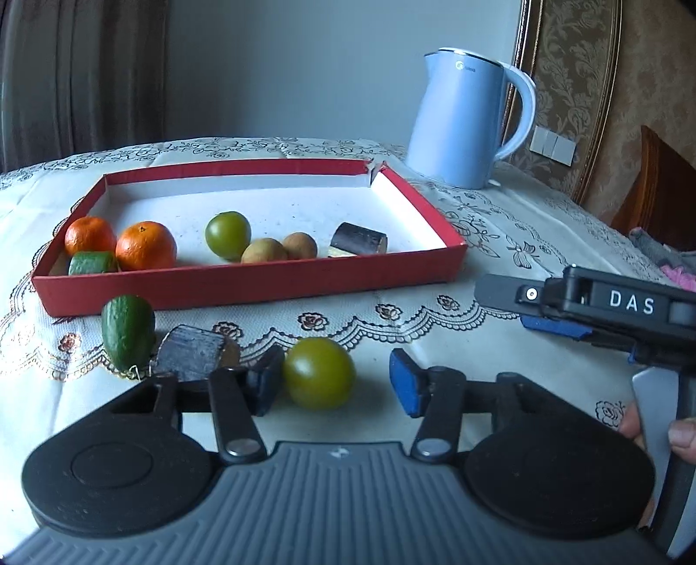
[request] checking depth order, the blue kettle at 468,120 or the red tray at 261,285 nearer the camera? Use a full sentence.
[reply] In the depth comparison of the blue kettle at 468,120 and the red tray at 261,285, the closer one is the red tray.
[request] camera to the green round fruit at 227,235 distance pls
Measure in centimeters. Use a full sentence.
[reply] Relative to the camera, the green round fruit at 227,235 sits at a depth of 21.8cm.
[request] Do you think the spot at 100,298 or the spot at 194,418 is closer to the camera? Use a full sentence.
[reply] Between the spot at 100,298 and the spot at 194,418, the one more in the foreground is the spot at 194,418.
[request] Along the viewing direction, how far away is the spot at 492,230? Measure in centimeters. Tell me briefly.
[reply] The depth at the spot at 492,230 is 35.7cm.
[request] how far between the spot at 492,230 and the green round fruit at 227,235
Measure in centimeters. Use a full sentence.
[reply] Going straight from the spot at 492,230 to the green round fruit at 227,235 covers 29.7cm.
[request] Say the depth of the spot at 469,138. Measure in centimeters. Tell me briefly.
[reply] The spot at 469,138 is at a depth of 45.5cm.
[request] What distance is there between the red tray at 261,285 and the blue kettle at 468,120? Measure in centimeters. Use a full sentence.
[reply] The blue kettle at 468,120 lies at a distance from the red tray at 261,285 of about 43.2cm.
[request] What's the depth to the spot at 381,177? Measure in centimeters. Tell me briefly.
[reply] Measured from the camera, the spot at 381,177 is 37.0cm away.
